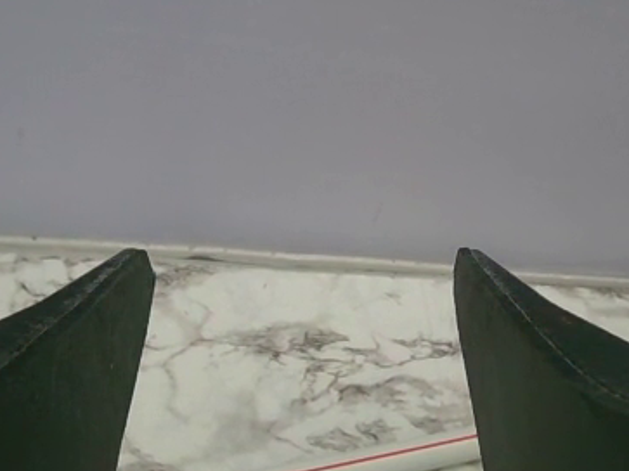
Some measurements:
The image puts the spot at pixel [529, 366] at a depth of 0.10 meters.
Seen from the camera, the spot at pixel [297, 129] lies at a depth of 0.54 meters.
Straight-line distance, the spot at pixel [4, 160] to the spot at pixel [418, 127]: 0.34 meters.
